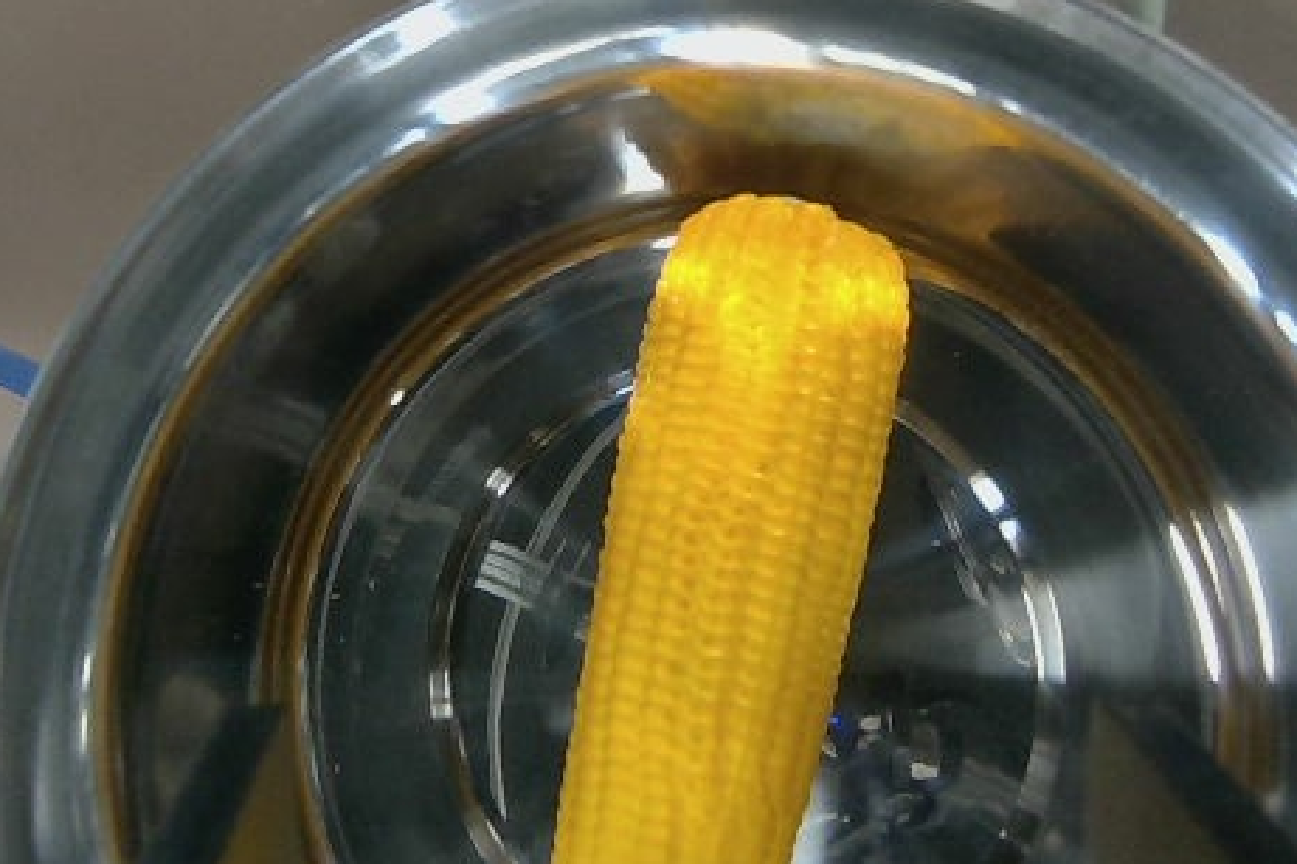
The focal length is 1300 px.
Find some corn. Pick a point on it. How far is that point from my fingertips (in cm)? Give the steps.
Where the fingertips would meet: at (679, 730), depth ≈ 16.0 cm
Corn: at (749, 471), depth ≈ 23.6 cm
Forward = object depth − fingertip depth = 23.6 − 16.0 = 7.6 cm
Right of the fingertips ≈ 1.8 cm
Down from the fingertips ≈ -1.9 cm
Straight-line distance = √(forward² + right² + down²) = √(7.6² + 1.8² + (-1.9)²) = 8.0 cm
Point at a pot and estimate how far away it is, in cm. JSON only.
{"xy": [305, 482], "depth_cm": 27.1}
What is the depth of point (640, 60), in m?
0.235
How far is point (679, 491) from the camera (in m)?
0.239
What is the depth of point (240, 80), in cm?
38.7
